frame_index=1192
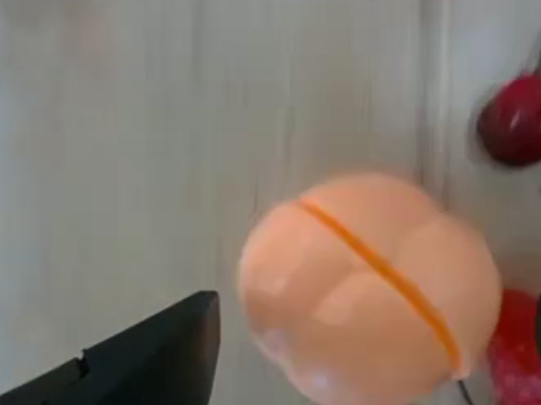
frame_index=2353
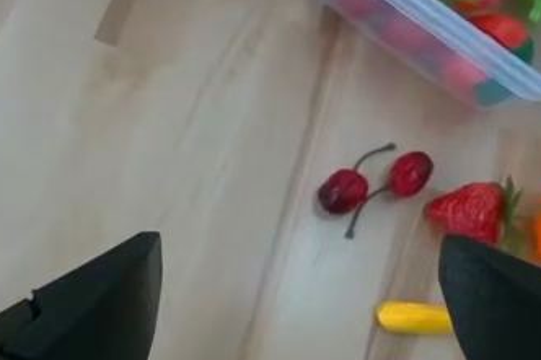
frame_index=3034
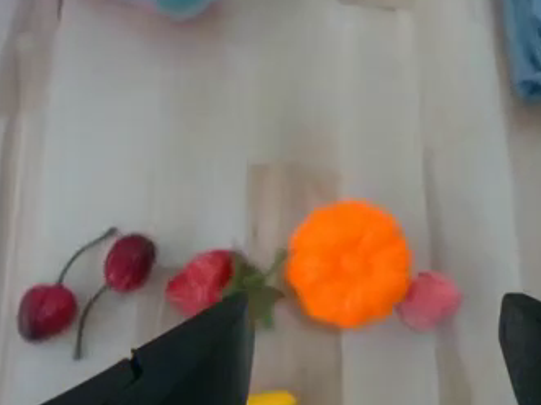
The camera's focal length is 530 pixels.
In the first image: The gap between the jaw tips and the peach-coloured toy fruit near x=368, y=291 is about 1.2 cm.
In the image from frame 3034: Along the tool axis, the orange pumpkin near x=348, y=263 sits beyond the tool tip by 9.2 cm.
